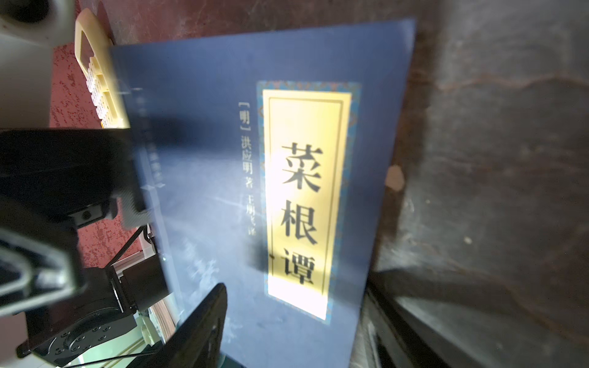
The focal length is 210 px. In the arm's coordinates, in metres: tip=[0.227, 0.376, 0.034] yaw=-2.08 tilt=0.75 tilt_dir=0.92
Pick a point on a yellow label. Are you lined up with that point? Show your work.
Yellow label: pixel (306, 197)
Going straight down, the gripper lands at: (299, 291)
Gap right in the image: about 0.003 m
Gap up in the image: about 0.048 m
Image right, in the arm's axes = (cos(yaw), sin(yaw)) = (cos(-2.08), sin(-2.08)) = (-0.487, -0.873)
Image up, in the arm's axes = (-sin(yaw), cos(yaw)) = (0.873, -0.487)
Move = gap right * image right + gap up * image up = 0.003 * (-0.487, -0.873) + 0.048 * (0.873, -0.487) = (0.040, -0.026) m
Goal = tip + move = (0.227, 0.376) + (0.040, -0.026) = (0.267, 0.350) m
Length of the move = sqrt(0.040^2 + (-0.026)^2) = 0.048 m
Lined up (within 0.02 m)? 0.048 >= 0.02, so no
